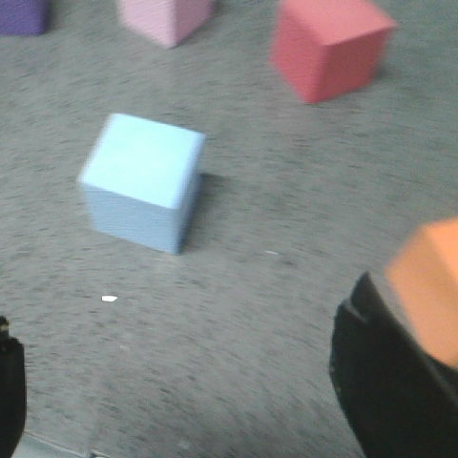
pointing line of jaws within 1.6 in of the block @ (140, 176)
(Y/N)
Y.
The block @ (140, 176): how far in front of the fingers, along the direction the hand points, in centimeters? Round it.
Roughly 17 cm.
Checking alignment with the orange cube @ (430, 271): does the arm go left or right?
Looks like right.
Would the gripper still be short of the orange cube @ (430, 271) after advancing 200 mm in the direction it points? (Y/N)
N.
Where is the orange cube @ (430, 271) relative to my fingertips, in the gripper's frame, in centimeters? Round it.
It's 14 cm right, 5 cm down and 14 cm forward in the gripper's frame.
